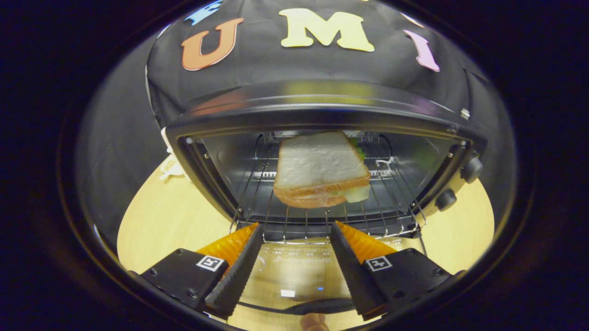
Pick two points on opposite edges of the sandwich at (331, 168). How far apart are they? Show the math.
Actual size ≈ 10.0 cm
Endpoints: (275, 177), (363, 163)
Size in the image = sqrt((363 - 275)^2 + (177 - 163)^2) = 89 px
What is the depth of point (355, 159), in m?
0.17
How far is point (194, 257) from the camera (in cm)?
6.1
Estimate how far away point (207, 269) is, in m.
0.05
